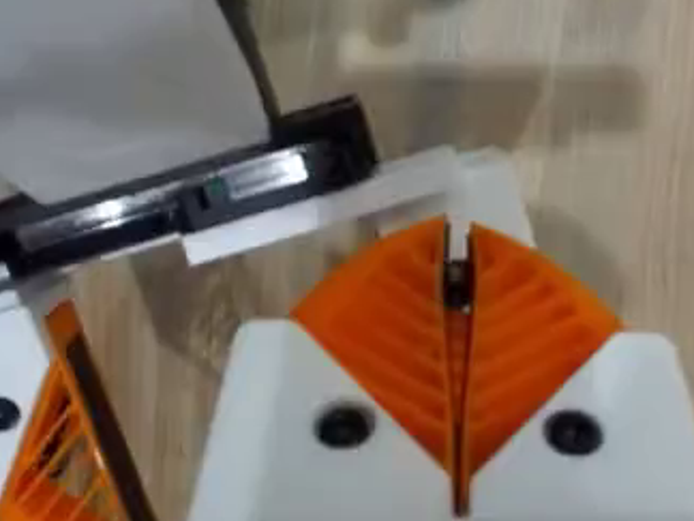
Query: Checking: how far is the spot at pixel (217, 93) from my camera right now? [inches] Answer in JSON.
Result: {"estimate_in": 6.9}
Query: Is the spot at pixel (495, 429) at a shallower depth than the spot at pixel (260, 110)? Answer in JSON.
Result: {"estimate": true}
Query: Estimate the camera's range to the spot at pixel (11, 189). [inches] Answer in JSON.
Result: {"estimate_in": 15.6}
